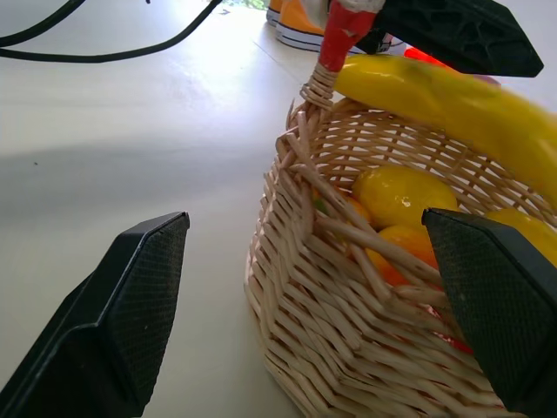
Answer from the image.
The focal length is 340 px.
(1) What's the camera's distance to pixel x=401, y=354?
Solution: approx. 0.111 m
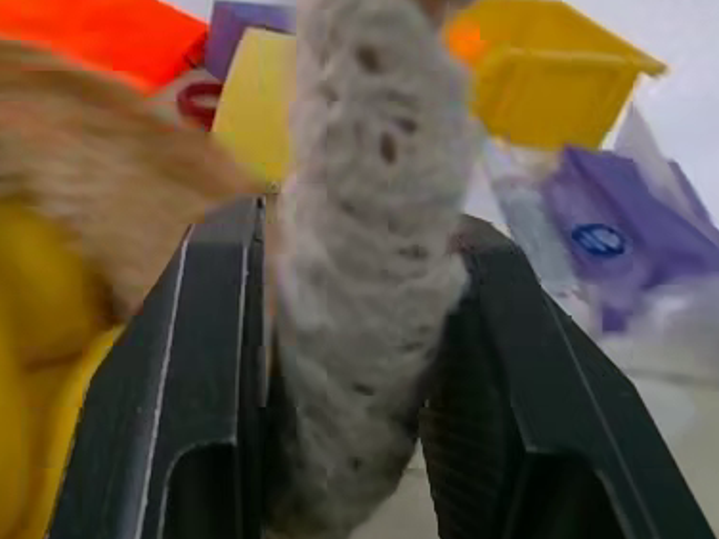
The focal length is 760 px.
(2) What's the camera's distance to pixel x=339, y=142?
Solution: approx. 0.060 m
